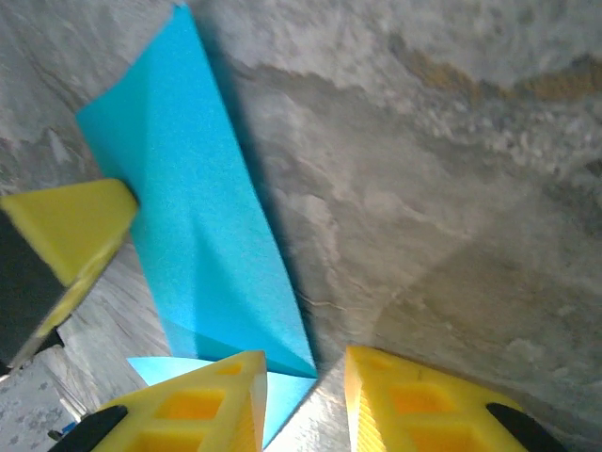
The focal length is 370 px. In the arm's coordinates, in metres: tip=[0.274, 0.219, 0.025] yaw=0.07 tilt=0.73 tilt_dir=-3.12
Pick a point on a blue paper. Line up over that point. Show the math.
Blue paper: pixel (201, 235)
Spot straight below the gripper: (331, 344)
Offset right in the image ≈ -0.052 m
Offset up in the image ≈ 0.020 m
Image right, in the arm's axes = (cos(yaw), sin(yaw)) = (cos(0.07), sin(0.07)) = (0.998, 0.070)
Image up, in the arm's axes = (-sin(yaw), cos(yaw)) = (-0.070, 0.998)
Move = offset right · image right + offset up · image up = -0.052 · (0.998, 0.070) + 0.020 · (-0.070, 0.998) = (-0.053, 0.016) m
Target = tip + move = (0.274, 0.219) + (-0.053, 0.016) = (0.221, 0.235) m
Length of the move = √((-0.053)² + 0.016²) = 0.055 m
Lined up before moving (within 0.02 m)? 0.055 ≥ 0.02, so no
